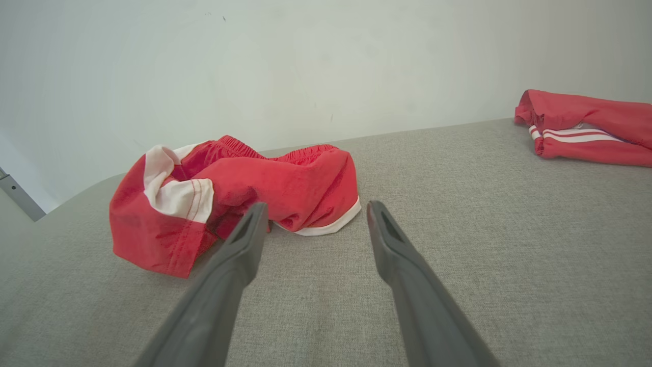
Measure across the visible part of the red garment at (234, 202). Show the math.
Physical size ≈ 21.3 cm
Endpoints: (109, 220), (356, 185)
Size in pixels = √((356 − 109)² + (220 − 185)²) = 249 px
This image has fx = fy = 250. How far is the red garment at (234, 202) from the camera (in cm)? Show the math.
Distance from the camera = focal length × physical size ÷ size in pixels = 250 × 21.3 ÷ 249 = 21.4 cm
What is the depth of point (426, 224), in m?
0.224
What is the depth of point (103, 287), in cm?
23.6
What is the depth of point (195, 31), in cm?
54.3
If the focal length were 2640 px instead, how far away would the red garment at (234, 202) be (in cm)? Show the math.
Distance from the camera = focal length × physical size ÷ size in pixels = 2640 × 21.3 ÷ 249 = 225.8 cm
